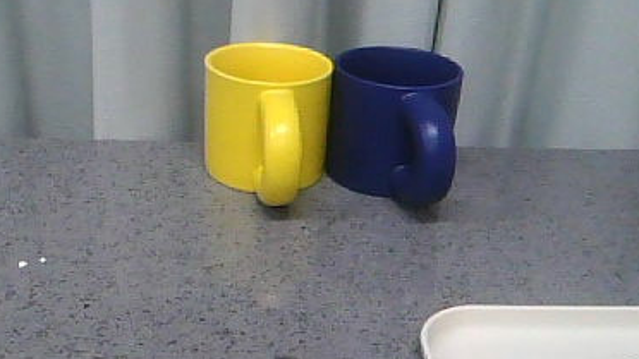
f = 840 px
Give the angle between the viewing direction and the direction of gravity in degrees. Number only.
65
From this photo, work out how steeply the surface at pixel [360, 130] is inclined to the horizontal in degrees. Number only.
86
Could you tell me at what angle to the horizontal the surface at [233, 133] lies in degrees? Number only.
88
